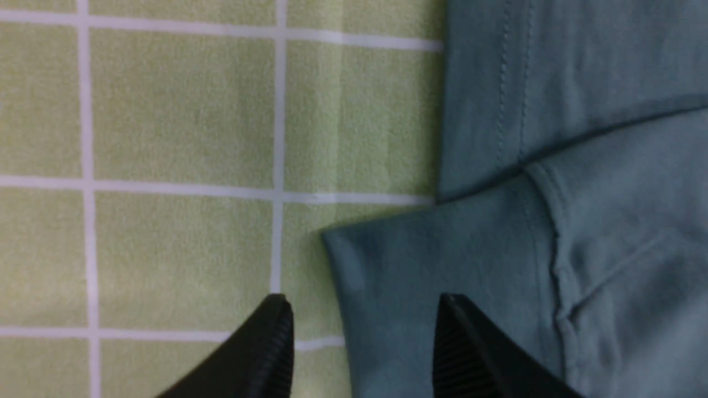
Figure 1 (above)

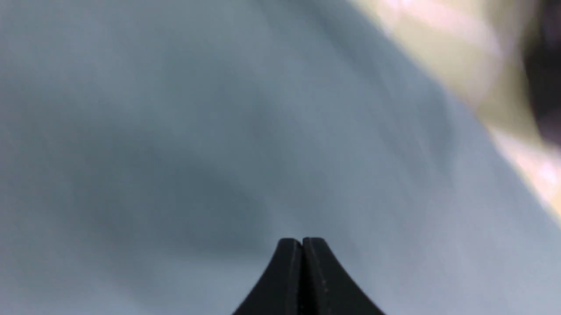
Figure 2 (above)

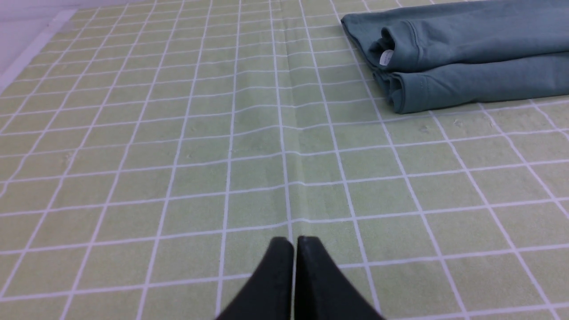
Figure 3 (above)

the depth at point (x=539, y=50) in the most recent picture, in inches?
15.1 in

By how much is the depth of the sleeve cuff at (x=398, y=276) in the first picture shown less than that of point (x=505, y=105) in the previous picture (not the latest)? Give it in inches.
1.1 in

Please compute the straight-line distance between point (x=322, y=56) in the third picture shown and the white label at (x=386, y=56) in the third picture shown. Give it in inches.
4.2 in

